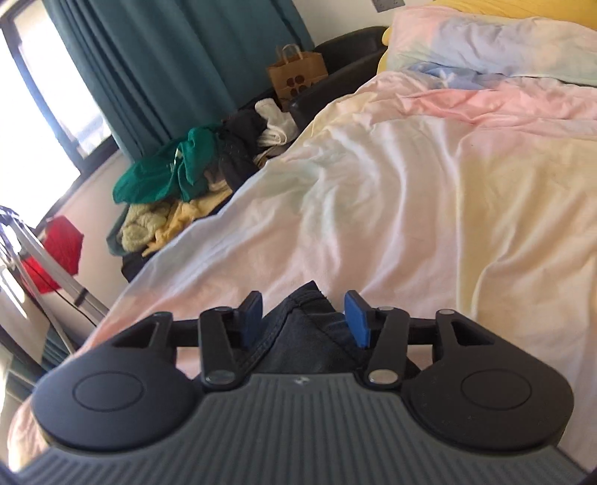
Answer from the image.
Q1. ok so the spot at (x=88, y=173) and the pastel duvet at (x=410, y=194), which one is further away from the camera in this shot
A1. the spot at (x=88, y=173)

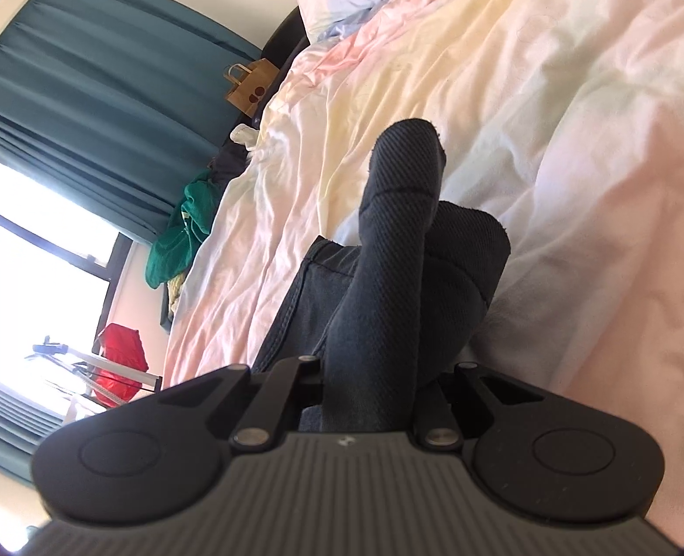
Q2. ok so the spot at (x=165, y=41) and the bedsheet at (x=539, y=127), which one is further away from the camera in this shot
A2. the spot at (x=165, y=41)

